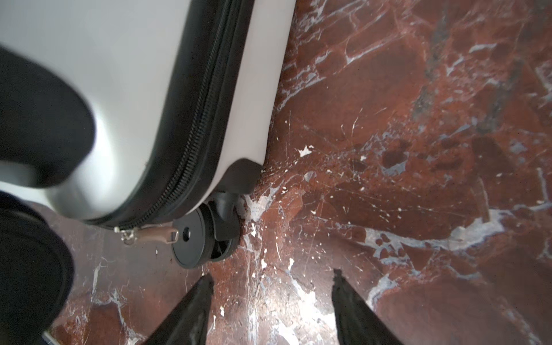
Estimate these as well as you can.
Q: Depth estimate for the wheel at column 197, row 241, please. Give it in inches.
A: 6.7 in
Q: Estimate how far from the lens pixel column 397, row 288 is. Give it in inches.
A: 5.7 in
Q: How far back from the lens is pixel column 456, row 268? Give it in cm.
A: 13.4 cm
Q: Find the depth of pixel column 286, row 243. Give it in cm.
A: 18.6 cm
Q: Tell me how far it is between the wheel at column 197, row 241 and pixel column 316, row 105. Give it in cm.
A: 16.4 cm
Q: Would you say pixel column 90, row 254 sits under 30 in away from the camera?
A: Yes
